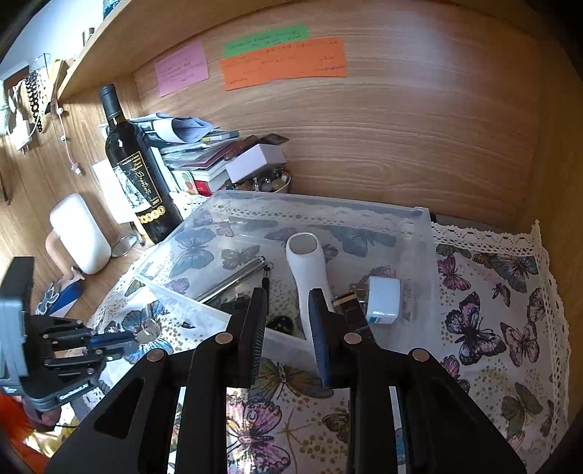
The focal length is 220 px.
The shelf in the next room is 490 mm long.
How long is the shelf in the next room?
It is 490 mm long.
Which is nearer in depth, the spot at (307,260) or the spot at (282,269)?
the spot at (307,260)
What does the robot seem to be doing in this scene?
It seems to be reaching toward a clear bin of small items, perhaps to pick one up or put one in.
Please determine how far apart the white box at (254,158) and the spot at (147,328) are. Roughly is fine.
around 11 inches
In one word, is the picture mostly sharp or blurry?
Sharp
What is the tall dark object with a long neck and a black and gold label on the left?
It is a dark glass bottle, which looks like a wine bottle.
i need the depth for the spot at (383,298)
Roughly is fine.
around 7 inches
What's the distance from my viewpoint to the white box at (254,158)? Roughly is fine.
around 12 inches
